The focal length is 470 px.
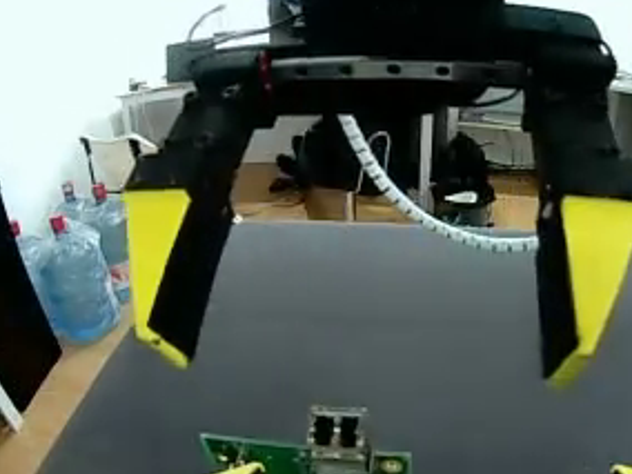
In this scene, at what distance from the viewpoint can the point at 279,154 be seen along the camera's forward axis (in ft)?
9.981

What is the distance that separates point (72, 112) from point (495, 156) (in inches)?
93.35

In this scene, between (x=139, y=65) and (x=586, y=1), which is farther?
(x=139, y=65)

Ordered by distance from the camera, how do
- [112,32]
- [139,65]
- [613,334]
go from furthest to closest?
1. [139,65]
2. [112,32]
3. [613,334]

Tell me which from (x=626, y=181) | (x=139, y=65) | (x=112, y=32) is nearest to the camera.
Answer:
(x=626, y=181)

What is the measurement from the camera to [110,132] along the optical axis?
2.463m

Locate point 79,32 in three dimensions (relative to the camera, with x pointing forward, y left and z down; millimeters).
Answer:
(2085, 1309, -1089)

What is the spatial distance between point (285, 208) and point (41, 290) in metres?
1.432

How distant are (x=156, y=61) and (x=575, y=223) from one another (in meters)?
3.133

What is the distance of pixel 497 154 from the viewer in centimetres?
257.8

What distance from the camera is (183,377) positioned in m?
0.377

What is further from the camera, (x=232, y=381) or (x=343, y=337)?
(x=343, y=337)

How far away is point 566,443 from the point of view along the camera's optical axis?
0.263 meters

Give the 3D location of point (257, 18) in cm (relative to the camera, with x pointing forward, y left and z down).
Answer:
(280.7, 44.9, -140.7)

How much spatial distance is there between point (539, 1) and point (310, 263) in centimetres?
254.4

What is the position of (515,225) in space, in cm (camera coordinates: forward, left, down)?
(214.6, -96.6, -6.9)

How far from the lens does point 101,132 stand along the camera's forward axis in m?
2.387

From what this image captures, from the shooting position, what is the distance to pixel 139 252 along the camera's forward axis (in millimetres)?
113

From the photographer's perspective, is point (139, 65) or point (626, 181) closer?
point (626, 181)

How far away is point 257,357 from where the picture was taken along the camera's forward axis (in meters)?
0.389

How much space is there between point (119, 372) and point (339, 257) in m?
0.265

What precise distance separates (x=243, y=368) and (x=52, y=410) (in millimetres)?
1398

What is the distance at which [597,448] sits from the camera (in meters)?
0.254
